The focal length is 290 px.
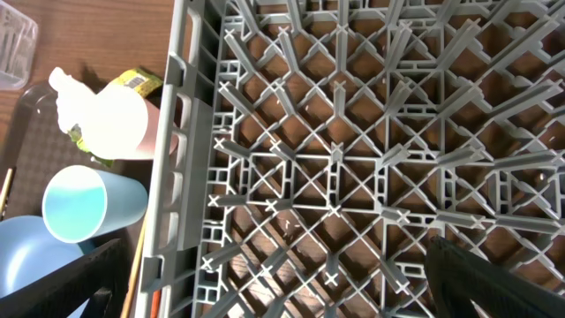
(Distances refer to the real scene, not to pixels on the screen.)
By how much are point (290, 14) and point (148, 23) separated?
220 millimetres

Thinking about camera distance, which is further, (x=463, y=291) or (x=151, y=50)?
(x=151, y=50)

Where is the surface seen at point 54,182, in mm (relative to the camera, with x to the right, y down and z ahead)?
(-234, 26, 295)

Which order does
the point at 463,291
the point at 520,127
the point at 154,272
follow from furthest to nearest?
the point at 520,127, the point at 154,272, the point at 463,291

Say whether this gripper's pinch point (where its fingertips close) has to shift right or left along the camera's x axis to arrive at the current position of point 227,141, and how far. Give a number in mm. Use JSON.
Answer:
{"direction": "left", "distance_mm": 49}

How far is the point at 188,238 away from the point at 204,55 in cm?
20.9

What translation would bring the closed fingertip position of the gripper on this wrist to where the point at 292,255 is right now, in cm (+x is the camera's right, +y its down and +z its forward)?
(1.5, 7.5, 22.5)

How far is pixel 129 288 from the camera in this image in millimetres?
87

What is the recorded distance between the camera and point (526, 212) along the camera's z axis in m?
0.28

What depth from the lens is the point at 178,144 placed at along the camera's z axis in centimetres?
30.4

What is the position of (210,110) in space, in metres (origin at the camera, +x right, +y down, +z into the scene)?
(-0.082, -0.055, 0.340)

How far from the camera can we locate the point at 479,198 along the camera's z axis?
0.28 metres

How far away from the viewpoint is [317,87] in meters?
0.32

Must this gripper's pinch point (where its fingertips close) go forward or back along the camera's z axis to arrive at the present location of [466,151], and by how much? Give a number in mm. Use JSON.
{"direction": "forward", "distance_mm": 134}

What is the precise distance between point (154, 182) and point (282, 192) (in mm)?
132

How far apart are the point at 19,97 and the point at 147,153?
0.950ft

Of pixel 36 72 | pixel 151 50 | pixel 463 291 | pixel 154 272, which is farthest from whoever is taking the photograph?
pixel 36 72

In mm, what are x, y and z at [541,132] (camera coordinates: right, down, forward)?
(255, -24, 277)

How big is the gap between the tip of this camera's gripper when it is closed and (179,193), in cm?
22.2

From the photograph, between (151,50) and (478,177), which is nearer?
(478,177)

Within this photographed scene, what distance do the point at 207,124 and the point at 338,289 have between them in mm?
234

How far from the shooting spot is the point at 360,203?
308mm

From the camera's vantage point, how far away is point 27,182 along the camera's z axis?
405mm

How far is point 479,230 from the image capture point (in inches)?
10.99

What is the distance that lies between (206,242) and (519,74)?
38.5 cm

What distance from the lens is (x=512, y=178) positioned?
277 millimetres

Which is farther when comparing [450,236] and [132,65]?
[132,65]
